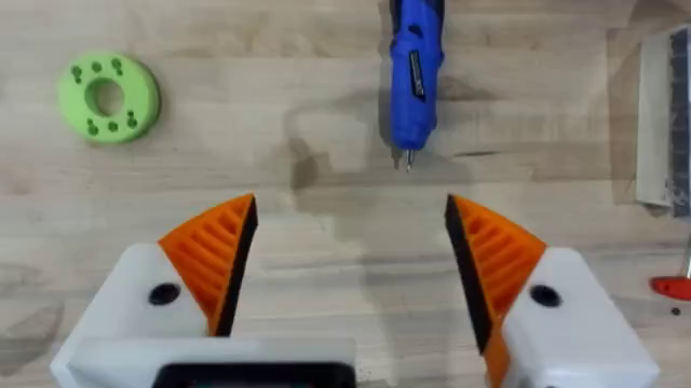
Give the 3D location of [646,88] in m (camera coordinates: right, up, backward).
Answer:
(0.337, 0.114, -0.448)

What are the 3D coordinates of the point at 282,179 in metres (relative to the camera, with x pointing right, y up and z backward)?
(-0.074, 0.010, -0.433)

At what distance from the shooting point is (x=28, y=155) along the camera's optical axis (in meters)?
0.406

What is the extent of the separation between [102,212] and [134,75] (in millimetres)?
150

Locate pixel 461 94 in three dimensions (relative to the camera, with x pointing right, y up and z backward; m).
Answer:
(0.124, 0.105, -0.439)

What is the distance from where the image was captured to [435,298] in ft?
1.525

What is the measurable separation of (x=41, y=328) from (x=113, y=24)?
33.5cm

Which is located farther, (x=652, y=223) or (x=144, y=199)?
(x=652, y=223)

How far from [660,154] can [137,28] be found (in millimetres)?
573

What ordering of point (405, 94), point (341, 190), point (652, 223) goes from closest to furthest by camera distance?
point (405, 94), point (341, 190), point (652, 223)

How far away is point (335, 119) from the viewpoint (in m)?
0.430

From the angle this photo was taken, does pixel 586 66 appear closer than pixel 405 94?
No

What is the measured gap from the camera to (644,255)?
482 millimetres

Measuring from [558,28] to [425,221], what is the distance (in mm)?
261

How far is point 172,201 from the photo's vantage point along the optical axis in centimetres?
42.5

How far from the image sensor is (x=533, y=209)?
0.463m

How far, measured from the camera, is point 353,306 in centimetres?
45.7

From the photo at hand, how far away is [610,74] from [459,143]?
0.192 meters

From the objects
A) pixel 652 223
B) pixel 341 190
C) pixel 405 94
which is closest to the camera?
pixel 405 94

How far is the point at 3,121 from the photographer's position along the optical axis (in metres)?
0.400

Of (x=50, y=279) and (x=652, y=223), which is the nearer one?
(x=50, y=279)

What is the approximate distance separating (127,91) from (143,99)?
1.6cm

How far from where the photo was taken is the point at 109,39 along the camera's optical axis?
39.9 centimetres
